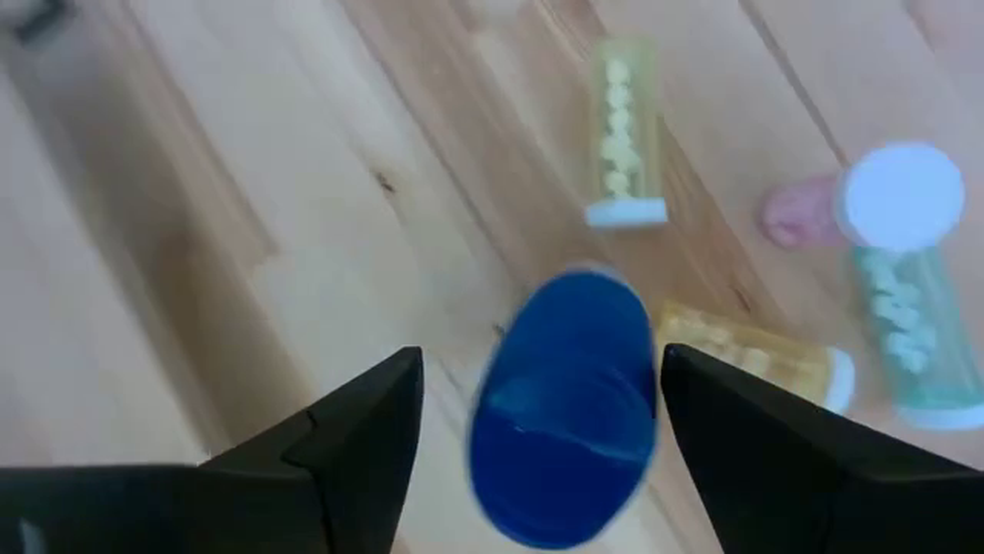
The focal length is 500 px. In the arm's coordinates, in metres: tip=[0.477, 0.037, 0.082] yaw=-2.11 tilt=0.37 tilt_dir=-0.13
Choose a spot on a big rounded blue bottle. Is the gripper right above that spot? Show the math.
Big rounded blue bottle: pixel (561, 440)
Where the gripper would land: (543, 368)
Error right in the image ~ 0.005 m
Error up in the image ~ -0.014 m
Image right, in the arm's axes = (cos(yaw), sin(yaw)) = (cos(-2.11), sin(-2.11)) = (-0.513, -0.858)
Image up, in the arm's axes = (-sin(yaw), cos(yaw)) = (0.858, -0.513)
Move = error right * image right + error up * image up = 0.005 * (-0.513, -0.858) + (-0.014) * (0.858, -0.513) = (-0.015, 0.003) m
New position = tip + move = (0.477, 0.037) + (-0.015, 0.003) = (0.462, 0.040) m
Length of the move = sqrt((-0.015)**2 + 0.003**2) = 0.015 m
Lined up (within 0.02 m)? 0.015 < 0.02, so yes
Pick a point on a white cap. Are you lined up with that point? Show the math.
White cap: pixel (900, 199)
Where the gripper would land: (543, 368)
Error right in the image ~ 0.085 m
Error up in the image ~ 0.038 m
Image right, in the arm's axes = (cos(yaw), sin(yaw)) = (cos(-2.11), sin(-2.11)) = (-0.513, -0.858)
Image up, in the arm's axes = (-sin(yaw), cos(yaw)) = (0.858, -0.513)
Move = error right * image right + error up * image up = 0.085 * (-0.513, -0.858) + 0.038 * (0.858, -0.513) = (-0.011, -0.092) m
New position = tip + move = (0.477, 0.037) + (-0.011, -0.092) = (0.466, -0.055) m
Length of the move = sqrt((-0.011)**2 + (-0.092)**2) = 0.093 m
Lined up (within 0.02 m)? 0.093 >= 0.02, so no
